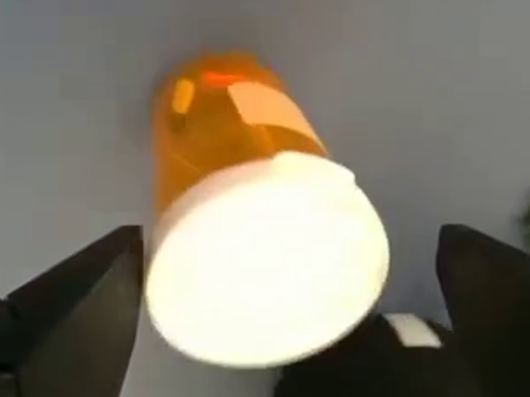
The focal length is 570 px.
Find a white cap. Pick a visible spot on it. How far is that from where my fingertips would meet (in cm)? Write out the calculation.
Where the fingertips would meet: pixel (307, 259), depth ≈ 10.9 cm
White cap: pixel (268, 240), depth ≈ 10.2 cm
Ahead = object depth − fingertip depth = 10.2 − 10.9 = -0.7 cm
Right of the fingertips ≈ -0.8 cm
Down from the fingertips ≈ -0.4 cm
Straight-line distance = √(ahead² + right² + down²) = √((-0.7)² + (-0.8)² + (-0.4)²) = 1.1 cm
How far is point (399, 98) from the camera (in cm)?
16.6
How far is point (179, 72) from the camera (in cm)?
15.0
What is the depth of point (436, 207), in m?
0.189
